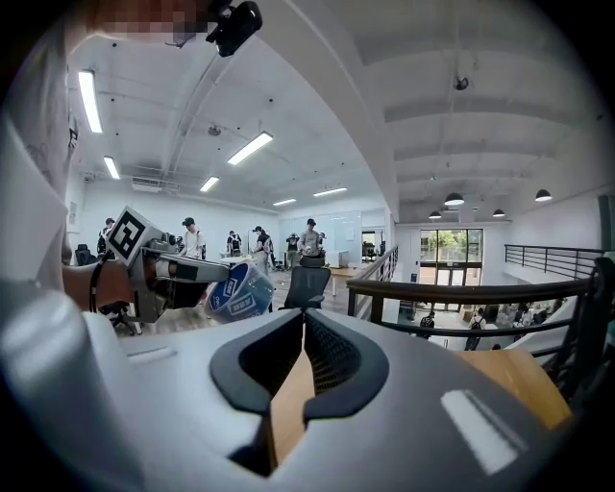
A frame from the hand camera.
Which is nearer to the camera, would you say: the surface at (x=371, y=267) or the surface at (x=208, y=159)? Answer in JSON. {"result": "surface at (x=371, y=267)"}
Please verify whether the lens is less than 5 ft from the surface at (x=294, y=135). Answer in JSON. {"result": false}
Which is the more faraway one, the surface at (x=257, y=177) or the surface at (x=233, y=129)? Answer in JSON. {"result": "surface at (x=257, y=177)"}
How far into the scene is the surface at (x=284, y=233), counting from the camera, in feet? Answer in JSON. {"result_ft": 20.9}
In this picture, how far from the camera is the surface at (x=418, y=205), in feet? Answer in JSON. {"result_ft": 20.9}
